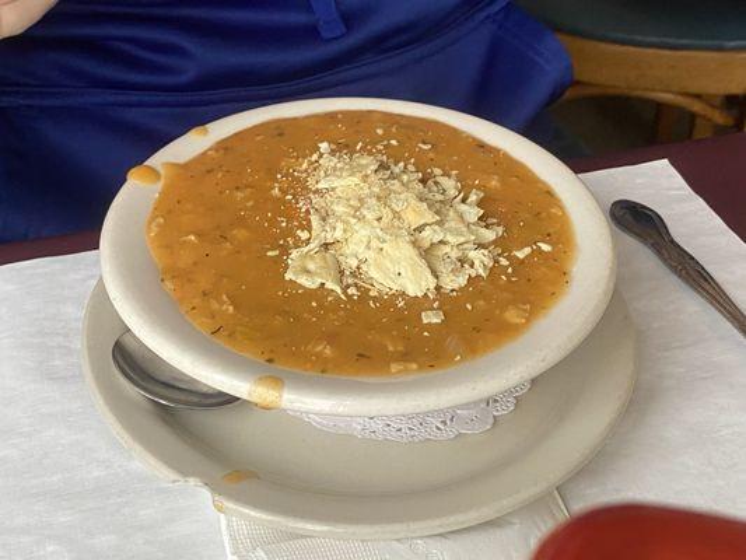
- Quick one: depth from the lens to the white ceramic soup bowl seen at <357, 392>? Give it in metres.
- 0.432m
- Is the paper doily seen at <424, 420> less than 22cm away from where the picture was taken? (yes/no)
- No
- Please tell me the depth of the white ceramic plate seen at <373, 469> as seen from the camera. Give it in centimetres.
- 46.5cm
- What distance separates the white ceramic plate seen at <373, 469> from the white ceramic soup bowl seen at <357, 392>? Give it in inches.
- 1.7in
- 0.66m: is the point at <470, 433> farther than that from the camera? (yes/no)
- No
